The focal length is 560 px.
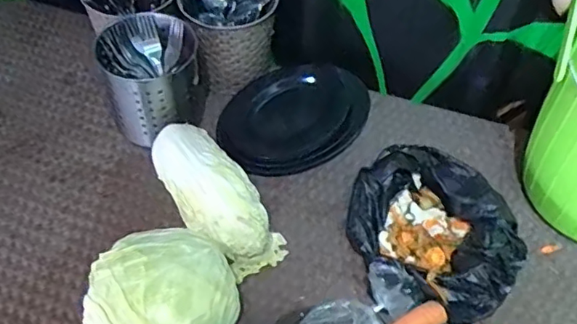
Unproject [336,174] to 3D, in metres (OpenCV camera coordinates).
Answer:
(0.065, 0.017, 0.762)

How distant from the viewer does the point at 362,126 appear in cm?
80.5

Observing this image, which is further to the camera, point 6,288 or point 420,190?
point 420,190

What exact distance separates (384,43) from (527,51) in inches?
7.83

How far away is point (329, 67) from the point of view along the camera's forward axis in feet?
2.833

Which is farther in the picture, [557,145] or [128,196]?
[128,196]

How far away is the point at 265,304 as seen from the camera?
648mm

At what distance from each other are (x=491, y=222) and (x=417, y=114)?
0.258 metres

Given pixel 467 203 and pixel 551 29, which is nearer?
pixel 467 203

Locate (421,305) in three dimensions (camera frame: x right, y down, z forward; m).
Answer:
(0.147, 0.158, 0.621)

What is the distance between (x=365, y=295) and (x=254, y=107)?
0.312 meters

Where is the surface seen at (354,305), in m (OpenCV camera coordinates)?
(0.071, 0.155, 0.609)

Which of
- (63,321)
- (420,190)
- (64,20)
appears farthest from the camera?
(64,20)

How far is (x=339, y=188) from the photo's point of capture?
75.0 cm

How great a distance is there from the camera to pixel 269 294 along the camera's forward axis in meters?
0.656

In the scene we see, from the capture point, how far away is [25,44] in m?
0.929

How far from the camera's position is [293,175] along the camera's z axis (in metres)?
0.759

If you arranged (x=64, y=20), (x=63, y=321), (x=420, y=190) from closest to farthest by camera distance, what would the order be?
(x=63, y=321) → (x=420, y=190) → (x=64, y=20)

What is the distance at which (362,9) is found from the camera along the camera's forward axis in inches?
32.03

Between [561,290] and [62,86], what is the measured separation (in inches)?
29.27

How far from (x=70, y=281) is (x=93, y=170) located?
0.533ft

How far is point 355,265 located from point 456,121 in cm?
29.6

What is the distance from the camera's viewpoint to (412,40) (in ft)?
2.691
